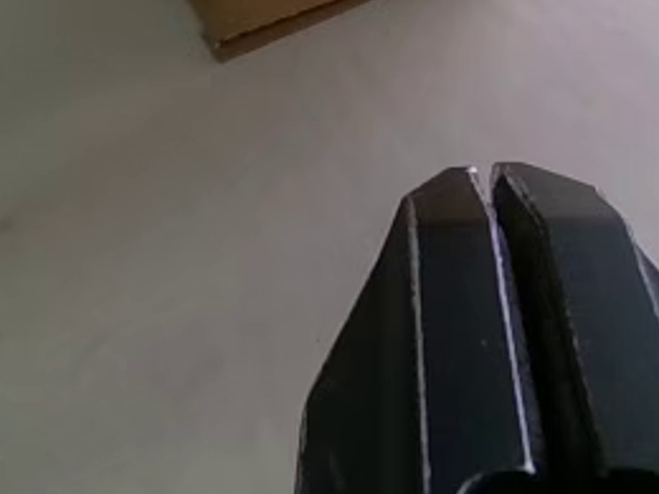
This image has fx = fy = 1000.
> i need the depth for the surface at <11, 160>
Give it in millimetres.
159
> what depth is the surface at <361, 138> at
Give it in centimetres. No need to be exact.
16
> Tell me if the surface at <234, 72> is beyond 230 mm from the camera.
no
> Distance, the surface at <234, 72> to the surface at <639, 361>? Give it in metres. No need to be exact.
0.12
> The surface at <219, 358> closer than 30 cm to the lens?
yes
